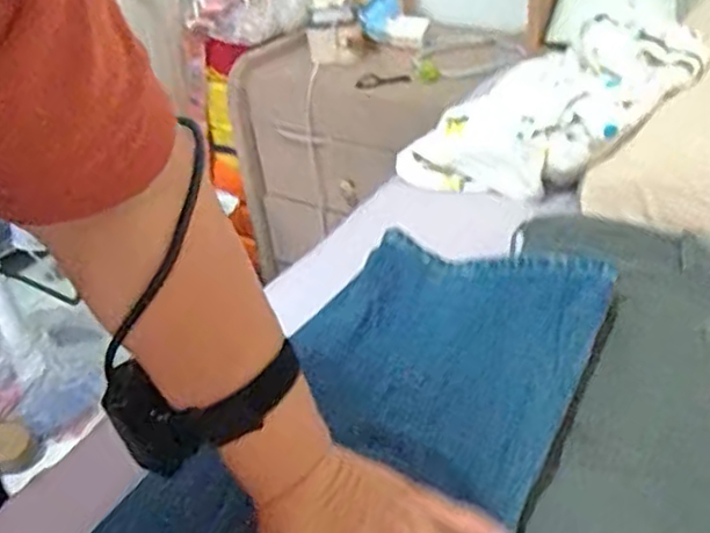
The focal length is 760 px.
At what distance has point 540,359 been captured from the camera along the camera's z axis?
0.535m

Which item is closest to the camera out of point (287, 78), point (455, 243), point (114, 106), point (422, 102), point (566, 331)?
point (114, 106)

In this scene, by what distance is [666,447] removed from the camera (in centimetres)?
48.0

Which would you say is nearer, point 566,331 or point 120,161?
point 120,161

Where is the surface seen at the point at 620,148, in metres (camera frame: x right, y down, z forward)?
(0.252, -0.113, 0.719)

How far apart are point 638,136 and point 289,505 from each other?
493 millimetres

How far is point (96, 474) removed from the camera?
554mm

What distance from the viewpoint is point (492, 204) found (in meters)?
0.781

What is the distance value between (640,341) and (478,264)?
0.470ft

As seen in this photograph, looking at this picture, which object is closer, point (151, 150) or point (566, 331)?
point (151, 150)

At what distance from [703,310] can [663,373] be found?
8.6 cm

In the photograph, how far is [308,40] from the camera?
3.948ft

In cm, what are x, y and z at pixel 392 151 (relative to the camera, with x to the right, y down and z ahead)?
(5.6, -17.0, 112.2)

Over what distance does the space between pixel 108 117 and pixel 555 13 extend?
935 mm

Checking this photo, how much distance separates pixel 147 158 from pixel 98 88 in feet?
0.148

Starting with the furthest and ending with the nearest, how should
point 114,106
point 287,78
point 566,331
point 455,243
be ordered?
1. point 287,78
2. point 455,243
3. point 566,331
4. point 114,106

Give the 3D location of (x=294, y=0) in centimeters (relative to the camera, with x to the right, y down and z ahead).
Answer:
(-10.5, -45.8, 130.3)

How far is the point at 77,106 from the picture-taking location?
0.289 metres

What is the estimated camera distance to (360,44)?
3.924ft

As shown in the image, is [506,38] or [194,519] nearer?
[194,519]

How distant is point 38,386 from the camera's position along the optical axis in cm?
123.5

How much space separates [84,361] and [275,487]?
922mm

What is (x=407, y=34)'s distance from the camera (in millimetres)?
1243
